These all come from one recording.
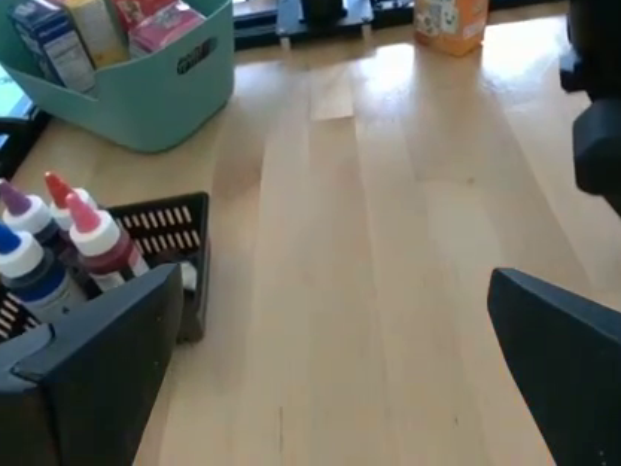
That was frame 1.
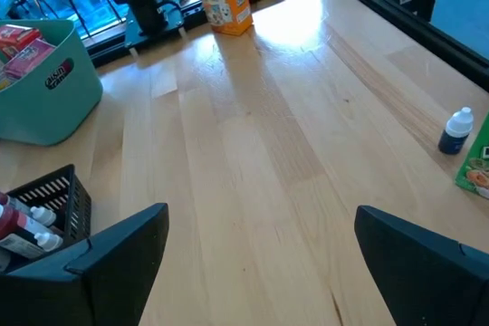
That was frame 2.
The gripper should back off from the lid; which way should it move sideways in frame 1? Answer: right
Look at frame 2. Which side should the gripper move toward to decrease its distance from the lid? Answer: right
